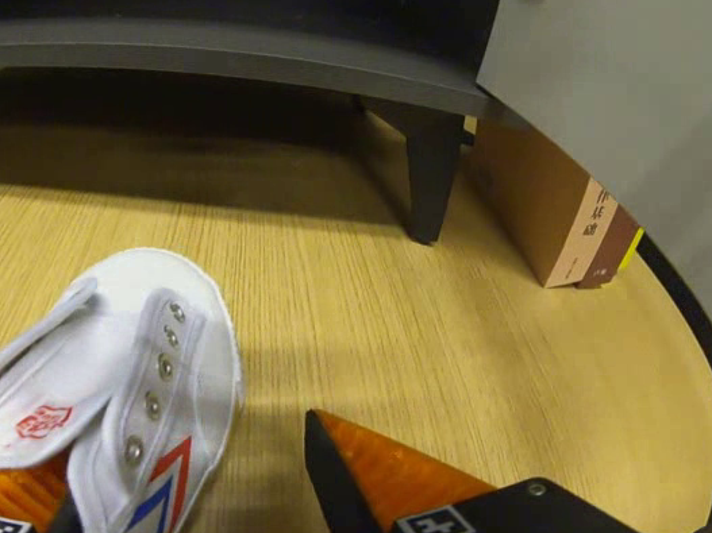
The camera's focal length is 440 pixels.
which one closer to camera, the spot at 64,65 or the spot at 549,170?
1: the spot at 549,170
2: the spot at 64,65
=> 2
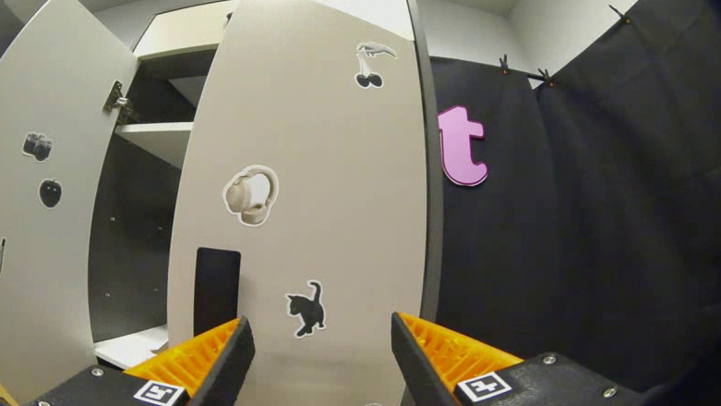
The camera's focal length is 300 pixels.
which one closer to camera, the spot at 534,268 or the spot at 227,354?
1: the spot at 227,354
2: the spot at 534,268
=> 1
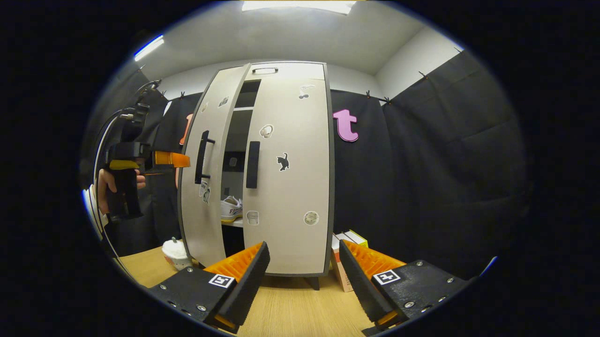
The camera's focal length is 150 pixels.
which one closer to camera, the spot at 269,267 or the spot at 375,147?
1: the spot at 269,267
2: the spot at 375,147
=> 1
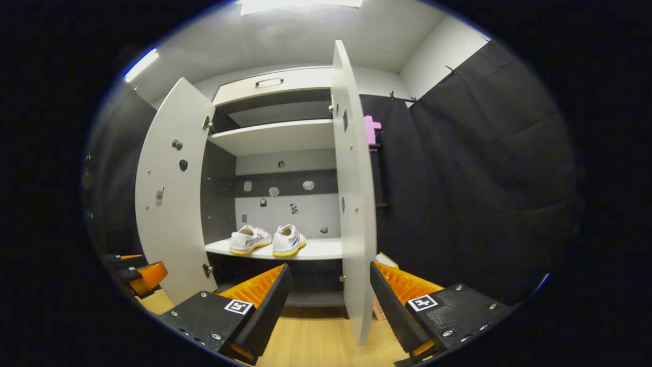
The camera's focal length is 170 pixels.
which one closer to camera, the spot at 321,61 or the spot at 301,157?
1: the spot at 301,157
2: the spot at 321,61
=> 1
